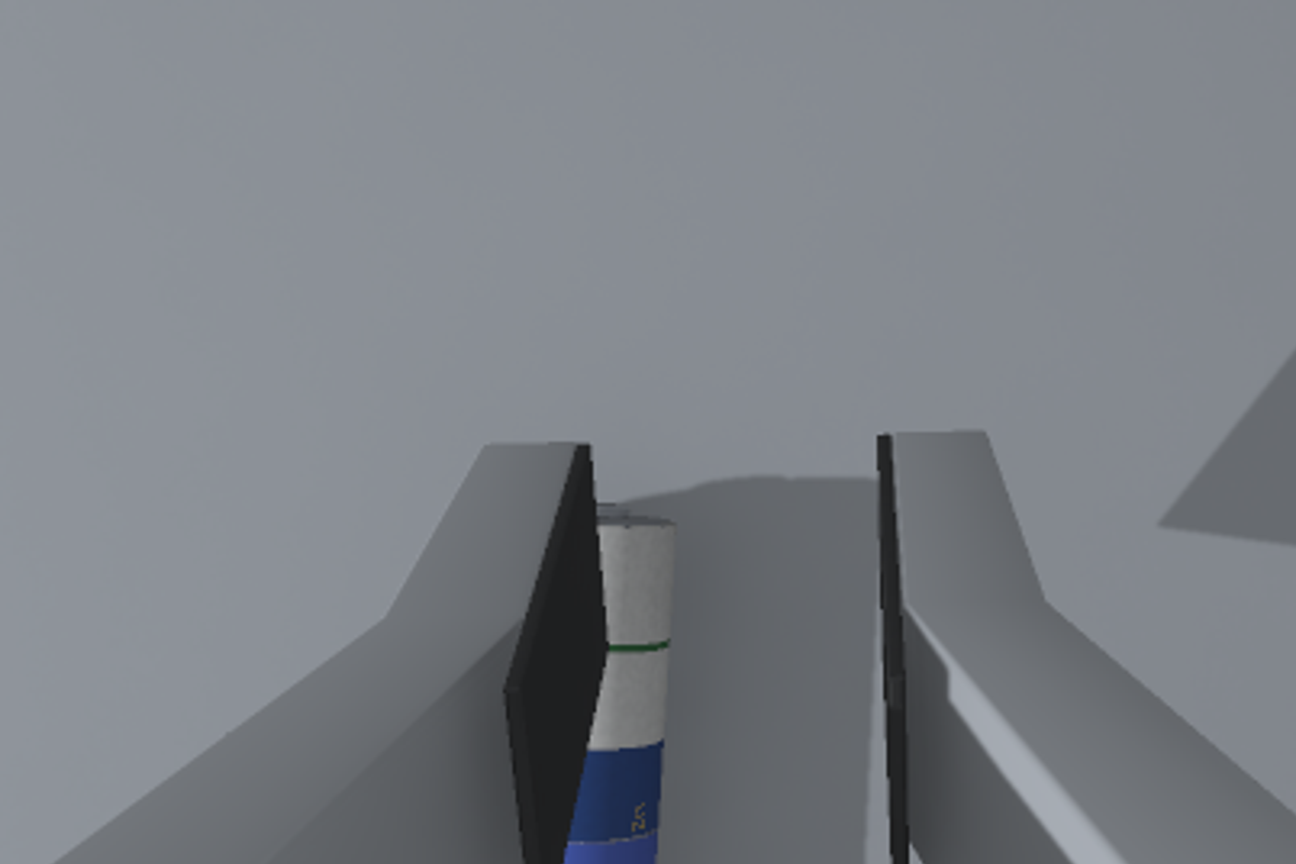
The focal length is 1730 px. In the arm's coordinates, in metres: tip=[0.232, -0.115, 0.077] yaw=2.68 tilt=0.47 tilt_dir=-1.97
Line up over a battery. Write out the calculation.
Battery: at (610, 859)
Spot straight below the gripper: (774, 518)
Error right in the picture ≈ -0.015 m
Error up in the picture ≈ -0.030 m
Picture right, in the arm's axes = (cos(yaw), sin(yaw)) = (cos(2.68), sin(2.68)) = (-0.895, 0.445)
Picture up, in the arm's axes = (-sin(yaw), cos(yaw)) = (-0.445, -0.895)
Move = error right · picture right + error up · picture up = -0.015 · (-0.895, 0.445) + (-0.030) · (-0.445, -0.895) = (0.027, 0.020) m
Target = tip + move = (0.232, -0.115) + (0.027, 0.020) = (0.259, -0.095) m
Distance to move = √(0.027² + 0.020²) = 0.034 m
Lined up before the move (within 0.02 m)? 0.034 ≥ 0.02, so no
